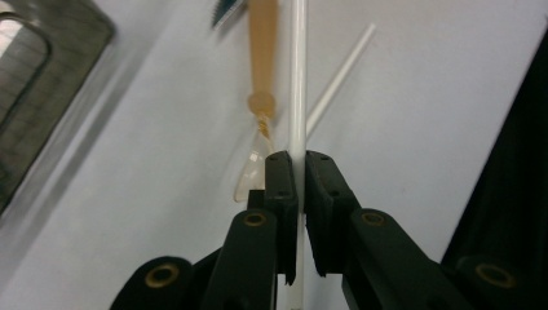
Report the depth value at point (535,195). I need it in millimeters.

158 mm

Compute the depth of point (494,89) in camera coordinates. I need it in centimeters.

16.8 cm

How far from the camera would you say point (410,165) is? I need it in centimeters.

16.3 cm

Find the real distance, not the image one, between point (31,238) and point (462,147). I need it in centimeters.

25.6 cm

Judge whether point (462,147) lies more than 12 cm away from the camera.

Yes

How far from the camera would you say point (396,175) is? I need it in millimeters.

162 mm

